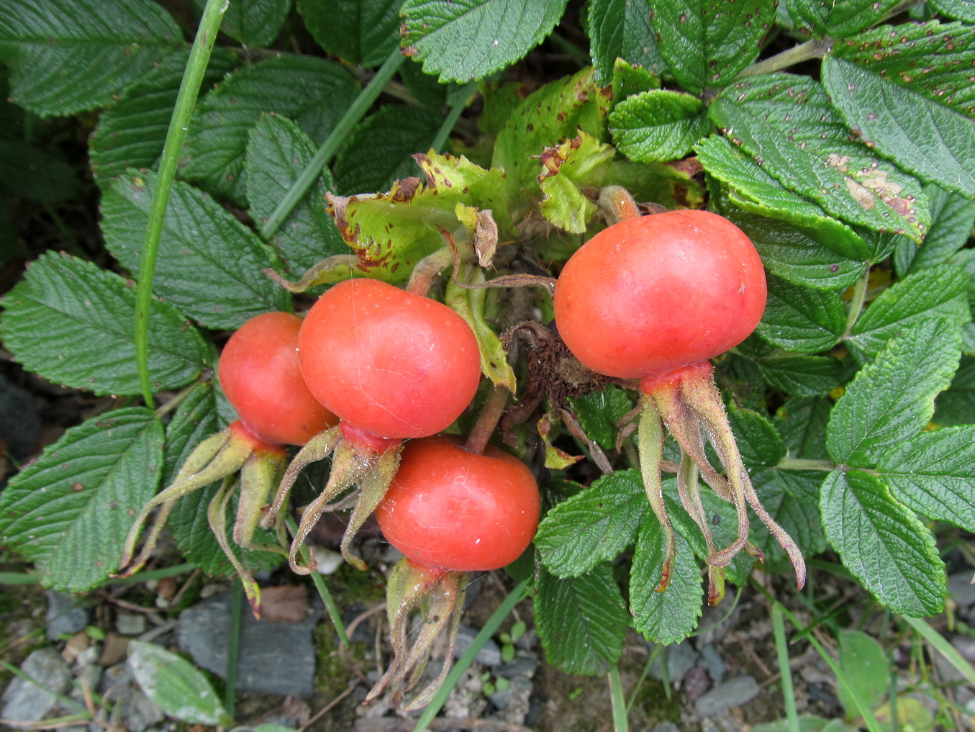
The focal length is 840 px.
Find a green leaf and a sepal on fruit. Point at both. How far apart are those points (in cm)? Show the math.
Green leaf: at (818, 153), depth ≈ 10.5 cm
Sepal on fruit: at (205, 473), depth ≈ 11.3 cm
Offset across the image ≈ 8.9 cm
Depth offset = 11.3 - 10.5 = 0.8 cm
Distance = √(offset across the image² + depth offset²) = √(8.9² + 0.8²) = 8.9 cm
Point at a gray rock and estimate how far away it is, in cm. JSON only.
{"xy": [257, 647], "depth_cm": 15.1}
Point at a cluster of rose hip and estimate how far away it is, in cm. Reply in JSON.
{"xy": [424, 392], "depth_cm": 9.6}
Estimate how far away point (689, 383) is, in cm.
9.6
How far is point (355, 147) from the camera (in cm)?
13.0
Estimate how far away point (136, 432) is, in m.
0.124
